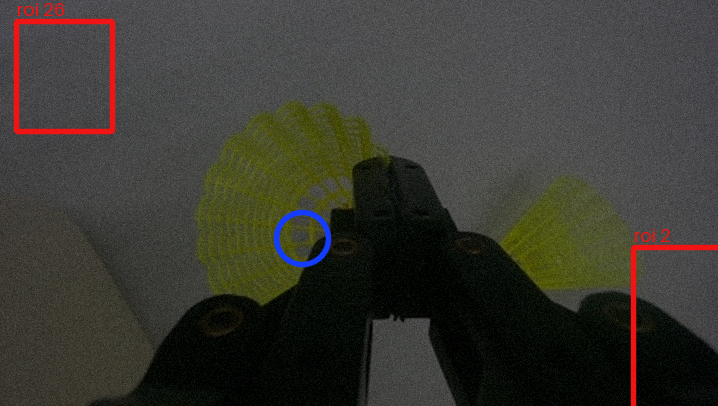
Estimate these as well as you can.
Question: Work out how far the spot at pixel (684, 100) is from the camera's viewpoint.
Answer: Approx. 255mm

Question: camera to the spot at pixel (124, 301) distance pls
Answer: Approx. 179mm

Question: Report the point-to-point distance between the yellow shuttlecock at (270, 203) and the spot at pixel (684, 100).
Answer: Approx. 290mm

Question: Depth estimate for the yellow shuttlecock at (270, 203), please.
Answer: Approx. 172mm

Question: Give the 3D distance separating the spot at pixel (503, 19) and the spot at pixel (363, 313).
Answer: Approx. 243mm

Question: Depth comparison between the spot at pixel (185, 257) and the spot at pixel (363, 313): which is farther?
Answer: The spot at pixel (185, 257)

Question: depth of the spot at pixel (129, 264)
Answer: Approx. 186mm

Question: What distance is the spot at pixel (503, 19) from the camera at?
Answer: Approx. 238mm

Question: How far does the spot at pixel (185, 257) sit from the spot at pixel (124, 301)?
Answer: Approx. 34mm

